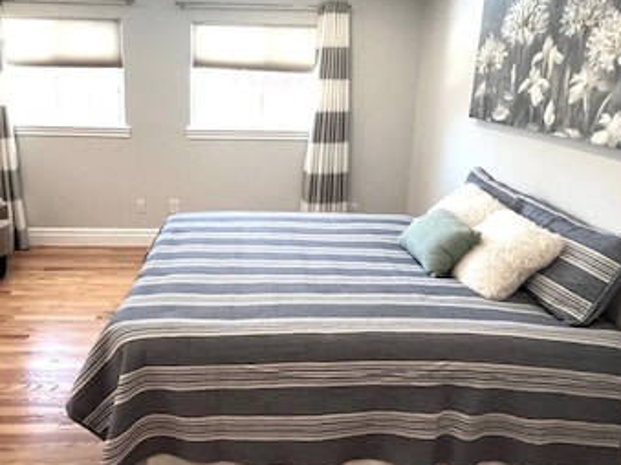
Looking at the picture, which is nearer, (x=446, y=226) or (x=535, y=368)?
(x=535, y=368)

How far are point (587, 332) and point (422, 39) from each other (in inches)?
110

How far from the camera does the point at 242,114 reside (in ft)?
13.1

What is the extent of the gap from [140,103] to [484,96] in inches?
105

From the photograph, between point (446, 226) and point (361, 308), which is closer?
point (361, 308)

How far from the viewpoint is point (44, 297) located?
310 cm

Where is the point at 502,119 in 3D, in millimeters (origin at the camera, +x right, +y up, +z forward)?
(1051, 653, 2659)

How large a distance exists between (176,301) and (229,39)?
2715mm

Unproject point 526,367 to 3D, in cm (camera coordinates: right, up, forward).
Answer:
(74, -45, 181)

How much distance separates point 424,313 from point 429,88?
2443 mm

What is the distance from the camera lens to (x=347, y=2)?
3.64 metres

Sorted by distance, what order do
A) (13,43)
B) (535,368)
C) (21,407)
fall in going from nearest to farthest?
1. (535,368)
2. (21,407)
3. (13,43)

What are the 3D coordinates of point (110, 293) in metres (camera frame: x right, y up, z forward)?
(-1.42, -0.41, 3.22)

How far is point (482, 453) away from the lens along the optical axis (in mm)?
1885

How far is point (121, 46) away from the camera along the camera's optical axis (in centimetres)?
356

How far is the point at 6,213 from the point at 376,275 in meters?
2.90

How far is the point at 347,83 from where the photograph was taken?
3821 millimetres

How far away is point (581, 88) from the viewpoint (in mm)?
2041

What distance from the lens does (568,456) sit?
1932 mm

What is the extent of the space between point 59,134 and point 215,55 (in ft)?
4.92

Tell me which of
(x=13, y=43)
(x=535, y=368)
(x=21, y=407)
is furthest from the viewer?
(x=13, y=43)

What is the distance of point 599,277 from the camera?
6.31 ft

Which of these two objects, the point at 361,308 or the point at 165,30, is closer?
the point at 361,308
